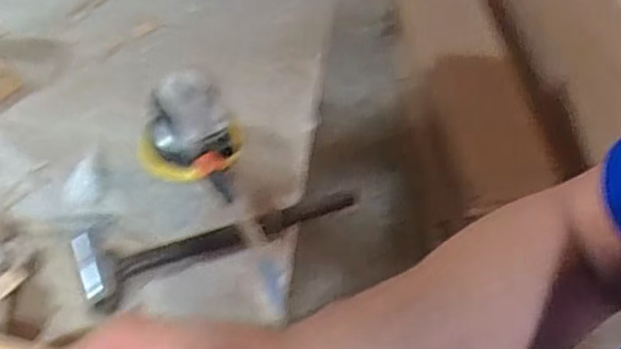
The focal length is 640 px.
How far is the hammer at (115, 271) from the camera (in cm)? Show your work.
Opposite edges: (71, 245), (355, 202)
True size across the line of sight ≈ 30.0 cm
Apparent size = √((355 - 71)² + (245 - 202)²) = 287 px
Depth = focal length · true size / apparent size = 640 · 30.0 / 287 = 66.9 cm
